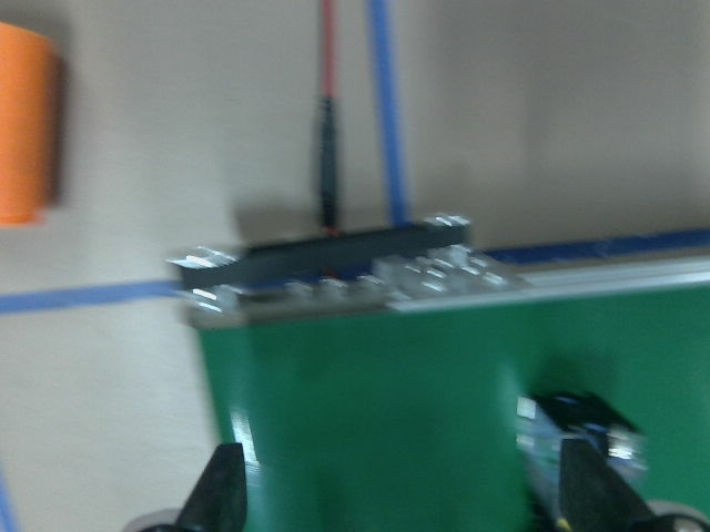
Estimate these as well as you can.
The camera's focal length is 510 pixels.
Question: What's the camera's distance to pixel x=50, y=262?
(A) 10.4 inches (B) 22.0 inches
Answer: (A)

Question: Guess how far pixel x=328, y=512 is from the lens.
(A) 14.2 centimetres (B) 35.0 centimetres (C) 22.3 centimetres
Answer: (C)

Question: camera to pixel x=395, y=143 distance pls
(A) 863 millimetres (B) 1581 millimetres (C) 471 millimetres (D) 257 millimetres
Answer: (D)

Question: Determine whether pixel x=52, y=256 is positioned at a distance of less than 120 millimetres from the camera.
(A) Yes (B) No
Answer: (B)

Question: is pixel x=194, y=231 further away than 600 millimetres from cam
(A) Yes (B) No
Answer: (B)

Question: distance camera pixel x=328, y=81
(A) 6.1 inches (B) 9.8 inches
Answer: (B)

